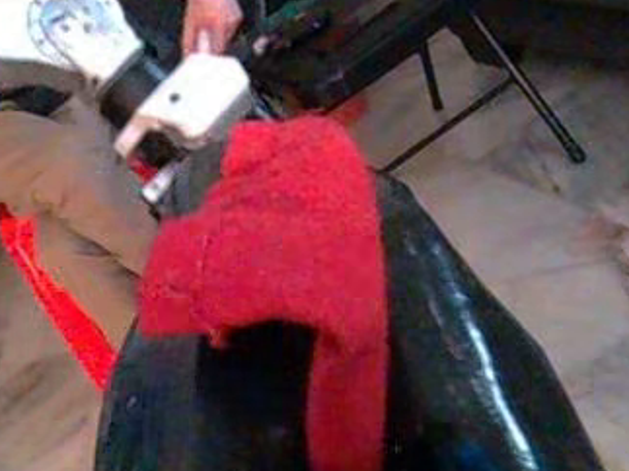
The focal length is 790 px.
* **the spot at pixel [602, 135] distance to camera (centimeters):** 137
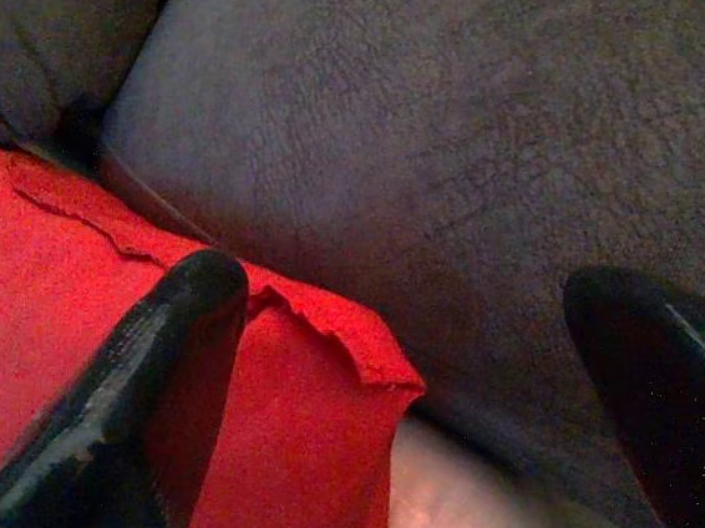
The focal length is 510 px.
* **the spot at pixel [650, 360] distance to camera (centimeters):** 7
